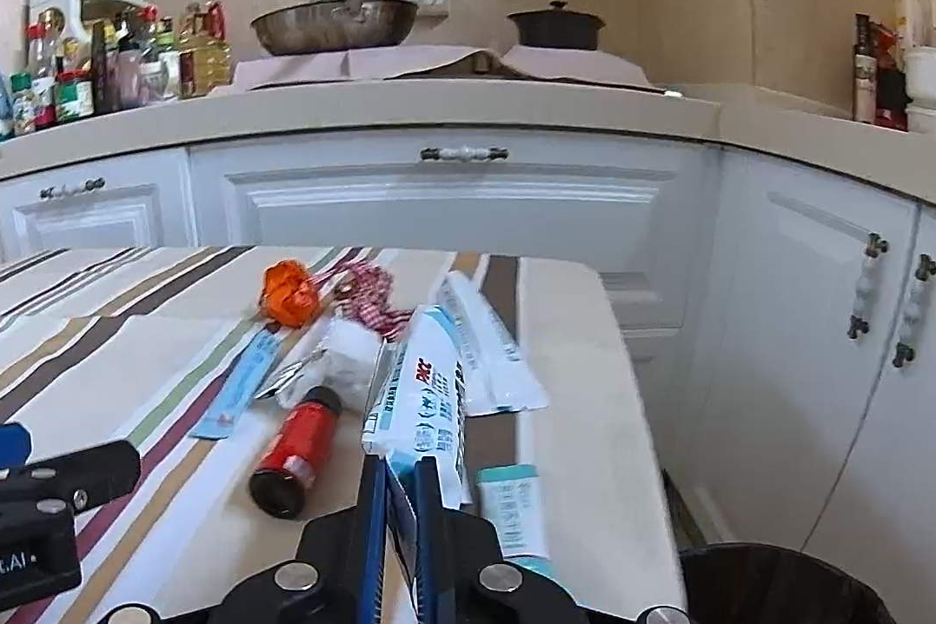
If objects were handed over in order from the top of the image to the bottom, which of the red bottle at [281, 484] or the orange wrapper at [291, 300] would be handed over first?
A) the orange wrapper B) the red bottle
A) the orange wrapper
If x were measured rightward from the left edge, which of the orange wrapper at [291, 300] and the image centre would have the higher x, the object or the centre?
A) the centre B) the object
A) the centre
